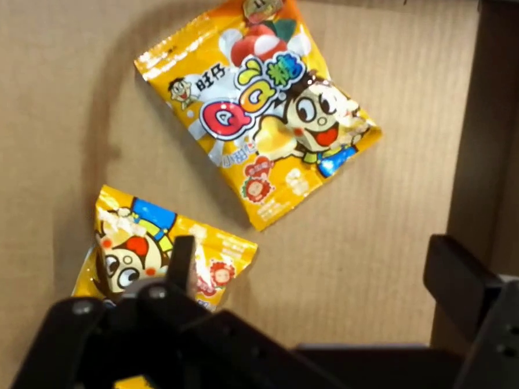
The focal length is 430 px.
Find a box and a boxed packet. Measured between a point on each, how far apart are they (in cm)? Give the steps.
Box: pixel (37, 119), depth ≈ 22.1 cm
Boxed packet: pixel (238, 76), depth ≈ 21.5 cm
Difference across the image ≈ 10.7 cm
Depth difference = 22.1 − 21.5 = 0.6 cm
Straight-line distance = √(difference across the image² + depth difference²) = √(10.7² + 0.6²) = 10.7 cm
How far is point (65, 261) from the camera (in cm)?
23.8
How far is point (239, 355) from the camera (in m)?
0.085
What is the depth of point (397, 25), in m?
0.238
